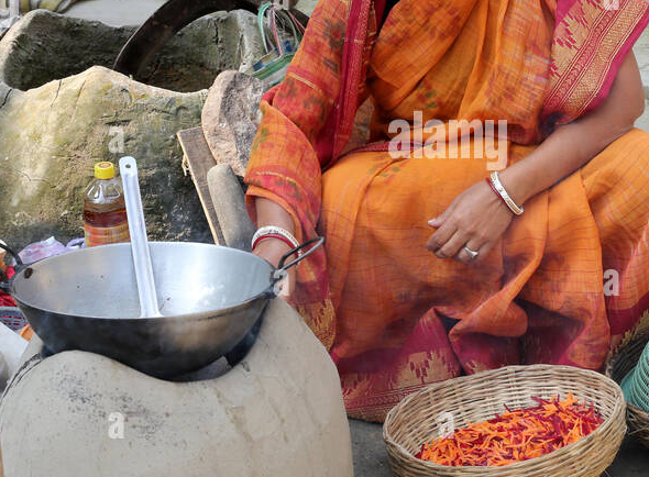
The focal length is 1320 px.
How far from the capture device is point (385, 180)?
10.0 feet

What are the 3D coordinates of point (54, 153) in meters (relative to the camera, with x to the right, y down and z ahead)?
(-0.72, -0.23, 3.61)

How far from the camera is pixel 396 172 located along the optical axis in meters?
3.07

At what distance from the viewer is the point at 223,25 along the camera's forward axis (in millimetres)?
4242

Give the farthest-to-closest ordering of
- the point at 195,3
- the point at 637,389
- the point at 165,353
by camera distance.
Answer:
1. the point at 195,3
2. the point at 637,389
3. the point at 165,353

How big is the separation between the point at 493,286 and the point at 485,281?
0.02 m

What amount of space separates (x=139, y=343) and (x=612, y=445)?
1.06 m

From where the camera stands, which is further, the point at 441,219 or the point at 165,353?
the point at 441,219

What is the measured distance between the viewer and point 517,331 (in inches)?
121

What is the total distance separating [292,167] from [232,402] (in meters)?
0.89

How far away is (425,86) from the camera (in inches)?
125

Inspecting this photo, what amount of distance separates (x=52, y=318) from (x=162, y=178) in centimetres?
149

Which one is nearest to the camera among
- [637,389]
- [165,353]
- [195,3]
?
[165,353]

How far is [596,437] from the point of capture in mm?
2652

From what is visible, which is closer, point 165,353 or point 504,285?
point 165,353

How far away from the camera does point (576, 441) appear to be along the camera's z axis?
2.65 meters

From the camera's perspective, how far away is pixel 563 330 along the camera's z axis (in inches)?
124

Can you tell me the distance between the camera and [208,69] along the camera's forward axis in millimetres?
4334

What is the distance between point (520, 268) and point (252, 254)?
776mm

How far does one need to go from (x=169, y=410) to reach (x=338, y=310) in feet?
3.31

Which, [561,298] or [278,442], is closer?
[278,442]

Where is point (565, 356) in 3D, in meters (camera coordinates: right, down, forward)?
(0.57, 0.28, 3.08)

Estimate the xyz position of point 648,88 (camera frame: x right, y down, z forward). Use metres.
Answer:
(1.24, -0.58, 4.97)
